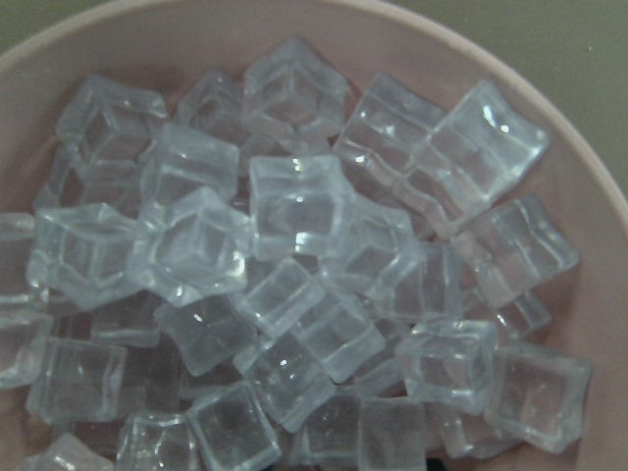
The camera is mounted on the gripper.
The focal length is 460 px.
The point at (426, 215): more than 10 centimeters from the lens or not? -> yes
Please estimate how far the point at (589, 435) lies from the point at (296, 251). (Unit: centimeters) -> 10.6
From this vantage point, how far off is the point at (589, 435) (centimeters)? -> 13.9
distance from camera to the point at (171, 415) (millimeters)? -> 153
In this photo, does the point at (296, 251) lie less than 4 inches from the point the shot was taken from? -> no
